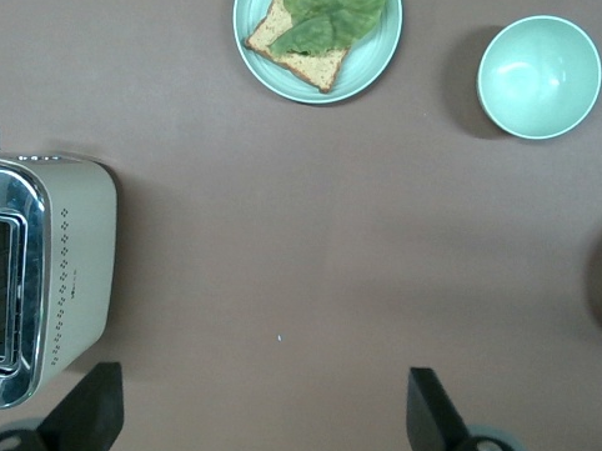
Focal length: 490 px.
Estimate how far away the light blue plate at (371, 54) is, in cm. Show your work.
Actual size ≈ 19.8 cm
Edge pixels: (234, 16), (401, 16)
Size in pixels = 401 − 234 = 167 px
Distance from the camera = focal length × actual size ÷ size in pixels = 490 × 19.8 ÷ 167 = 58.1 cm
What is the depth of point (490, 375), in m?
0.63
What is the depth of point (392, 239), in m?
0.61
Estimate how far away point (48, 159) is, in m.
0.54
